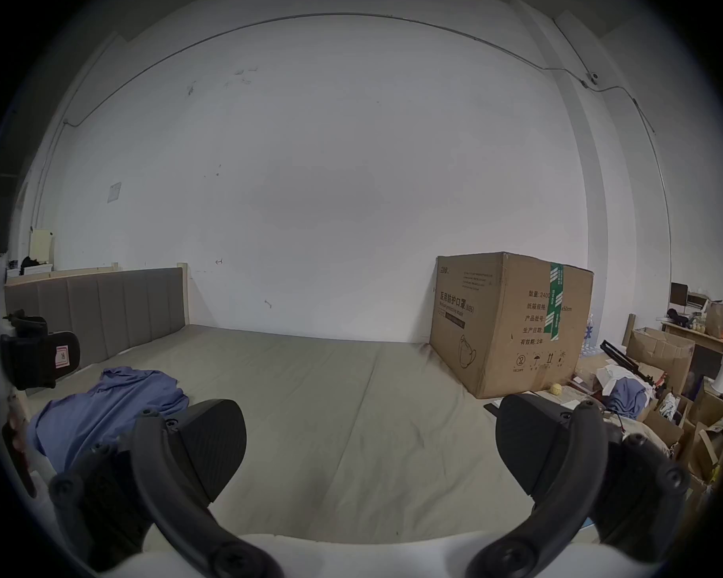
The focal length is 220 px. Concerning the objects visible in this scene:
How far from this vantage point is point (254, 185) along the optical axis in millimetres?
1120

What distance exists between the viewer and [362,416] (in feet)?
1.808

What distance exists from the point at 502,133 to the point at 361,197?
3.761 feet

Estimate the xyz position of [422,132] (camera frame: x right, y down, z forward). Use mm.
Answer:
(361, -946, 1116)

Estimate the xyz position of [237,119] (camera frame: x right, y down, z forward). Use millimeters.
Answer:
(-820, -1117, 1060)

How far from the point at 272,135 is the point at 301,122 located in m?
0.192

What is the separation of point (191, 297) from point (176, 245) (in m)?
0.364

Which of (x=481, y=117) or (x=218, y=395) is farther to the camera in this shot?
(x=481, y=117)

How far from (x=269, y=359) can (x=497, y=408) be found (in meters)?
0.862

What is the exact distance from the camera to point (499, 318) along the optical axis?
61.2 cm

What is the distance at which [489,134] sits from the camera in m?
1.121

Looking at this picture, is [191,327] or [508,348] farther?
[191,327]

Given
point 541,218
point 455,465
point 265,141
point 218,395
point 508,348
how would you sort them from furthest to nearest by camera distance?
point 541,218, point 265,141, point 508,348, point 218,395, point 455,465

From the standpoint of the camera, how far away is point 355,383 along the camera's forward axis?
0.734 meters

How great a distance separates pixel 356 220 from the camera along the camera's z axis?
116.5 centimetres

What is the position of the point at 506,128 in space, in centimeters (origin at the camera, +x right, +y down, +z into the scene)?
(102.4, -116.0, 111.5)

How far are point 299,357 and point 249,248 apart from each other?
68.2 cm

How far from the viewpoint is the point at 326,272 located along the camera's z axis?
1.188m

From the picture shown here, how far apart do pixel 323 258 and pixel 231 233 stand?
57.5 centimetres

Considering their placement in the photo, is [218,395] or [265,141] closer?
[218,395]

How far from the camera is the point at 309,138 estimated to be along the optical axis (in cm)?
110.2

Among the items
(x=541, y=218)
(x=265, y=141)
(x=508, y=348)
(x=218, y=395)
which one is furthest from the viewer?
(x=541, y=218)

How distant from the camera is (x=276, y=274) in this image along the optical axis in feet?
3.870
